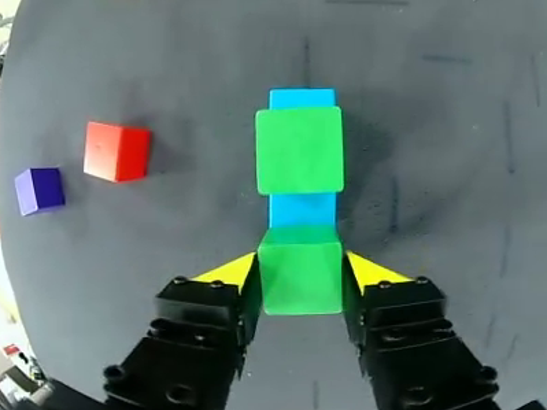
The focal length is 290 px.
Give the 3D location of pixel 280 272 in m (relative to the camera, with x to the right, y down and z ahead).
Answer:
(0.002, 0.025, 0.106)

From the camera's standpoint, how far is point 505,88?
0.416 feet

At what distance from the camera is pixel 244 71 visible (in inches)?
5.96

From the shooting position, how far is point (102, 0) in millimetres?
159

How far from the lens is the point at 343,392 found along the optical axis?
0.177 meters

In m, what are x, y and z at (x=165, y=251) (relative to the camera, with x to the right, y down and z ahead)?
(-0.070, 0.032, 0.177)

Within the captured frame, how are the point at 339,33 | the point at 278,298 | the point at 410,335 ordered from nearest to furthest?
1. the point at 410,335
2. the point at 278,298
3. the point at 339,33

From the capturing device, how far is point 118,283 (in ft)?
0.621

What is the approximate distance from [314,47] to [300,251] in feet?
0.368

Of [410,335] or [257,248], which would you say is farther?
[257,248]

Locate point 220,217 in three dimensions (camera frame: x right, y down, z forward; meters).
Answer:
(-0.031, 0.008, 0.167)

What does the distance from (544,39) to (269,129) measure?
214 mm

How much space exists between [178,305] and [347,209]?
10.4cm

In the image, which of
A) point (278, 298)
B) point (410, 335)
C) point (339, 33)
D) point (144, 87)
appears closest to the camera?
point (410, 335)

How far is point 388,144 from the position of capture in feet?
0.478

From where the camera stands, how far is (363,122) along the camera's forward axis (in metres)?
0.146

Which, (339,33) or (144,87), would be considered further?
(144,87)

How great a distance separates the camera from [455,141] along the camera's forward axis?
0.456 ft

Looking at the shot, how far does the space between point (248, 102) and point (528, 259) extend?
214 mm

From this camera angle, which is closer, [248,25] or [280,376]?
[248,25]

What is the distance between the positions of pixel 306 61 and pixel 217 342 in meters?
0.142

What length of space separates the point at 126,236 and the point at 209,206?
0.225 ft

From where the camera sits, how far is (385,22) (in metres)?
0.134
